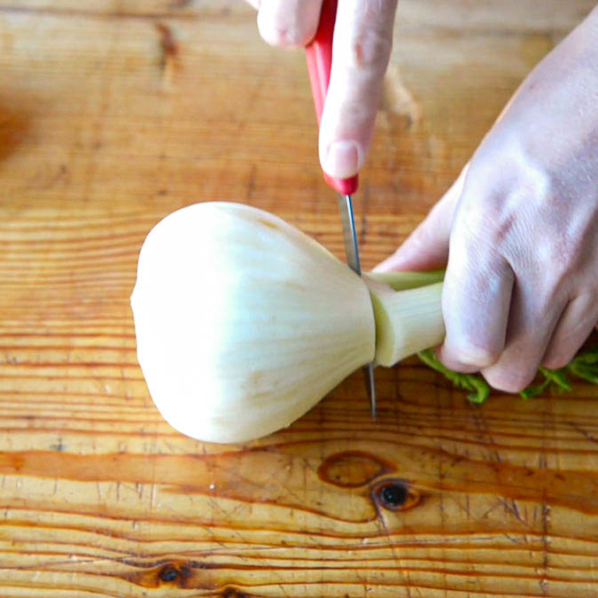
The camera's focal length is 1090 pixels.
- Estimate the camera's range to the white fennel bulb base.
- It's about 343 millimetres away.
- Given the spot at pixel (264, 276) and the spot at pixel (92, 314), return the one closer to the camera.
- The spot at pixel (264, 276) is closer to the camera.
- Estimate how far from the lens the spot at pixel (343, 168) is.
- About 339 millimetres.
